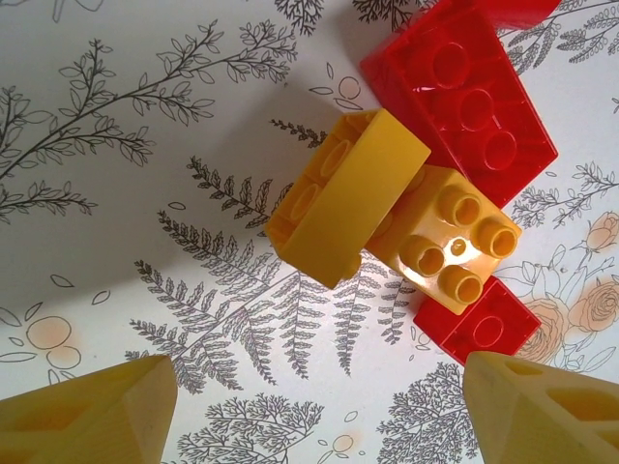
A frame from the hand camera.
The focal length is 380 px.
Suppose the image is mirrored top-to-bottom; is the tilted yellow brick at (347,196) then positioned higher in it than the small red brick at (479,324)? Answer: no
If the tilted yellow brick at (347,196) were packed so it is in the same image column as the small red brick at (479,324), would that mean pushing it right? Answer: yes
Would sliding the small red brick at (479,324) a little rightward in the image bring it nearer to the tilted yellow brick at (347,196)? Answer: no
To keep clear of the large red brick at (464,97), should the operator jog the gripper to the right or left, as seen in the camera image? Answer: left
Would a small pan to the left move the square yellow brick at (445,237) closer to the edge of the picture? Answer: yes
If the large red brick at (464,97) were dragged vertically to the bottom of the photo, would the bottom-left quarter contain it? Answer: no
